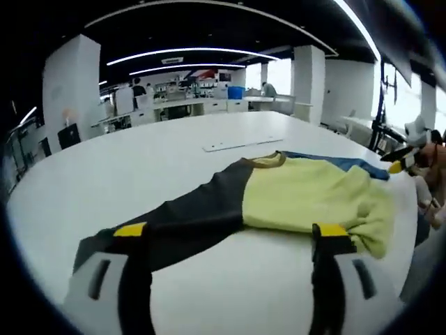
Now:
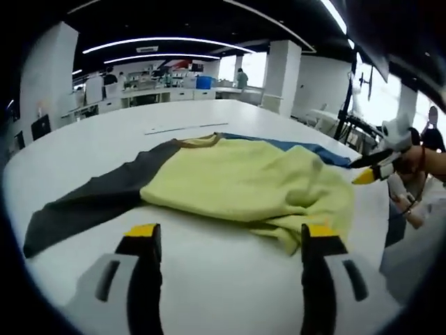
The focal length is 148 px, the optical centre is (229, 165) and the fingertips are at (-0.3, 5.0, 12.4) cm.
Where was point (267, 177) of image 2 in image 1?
[337, 195]
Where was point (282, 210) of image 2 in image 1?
[355, 221]
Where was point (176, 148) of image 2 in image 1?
[250, 168]
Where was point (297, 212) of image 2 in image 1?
[363, 222]
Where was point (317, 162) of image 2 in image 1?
[368, 179]
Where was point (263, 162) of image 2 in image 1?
[331, 181]
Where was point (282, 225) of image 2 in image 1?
[355, 232]
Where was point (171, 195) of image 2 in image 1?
[269, 216]
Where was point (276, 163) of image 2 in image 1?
[342, 182]
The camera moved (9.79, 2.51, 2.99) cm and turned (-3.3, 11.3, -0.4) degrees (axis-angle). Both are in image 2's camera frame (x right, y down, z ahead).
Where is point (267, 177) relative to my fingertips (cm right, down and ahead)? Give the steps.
In image 1: (337, 195)
Lens distortion: too large to triangulate
Depth by eye ≈ 23.7 cm
Right of the camera = (x - centre x) · depth / focal length = (267 - 229) · 23.7 / 148 = 6.1 cm
Down from the camera = (y - centre y) · depth / focal length = (177 - 165) · 23.7 / 148 = 1.9 cm
Offset = (right, down, depth) - fingertips = (6.1, 1.9, 23.7) - (-0.3, 5.0, 12.4) = (6.4, -3.1, 11.3) cm
Is that point where the fingertips would close? no
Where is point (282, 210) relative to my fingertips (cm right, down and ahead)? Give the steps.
In image 1: (355, 221)
Lens distortion: too large to triangulate
Depth by eye ≈ 16.3 cm
Right of the camera ≈ 6.3 cm
Down from the camera ≈ 5.4 cm
Offset = (right, down, depth) - fingertips = (6.3, 5.4, 16.3) - (-0.3, 5.0, 12.4) = (6.6, 0.4, 3.9) cm
Is that point where the fingertips would close? no
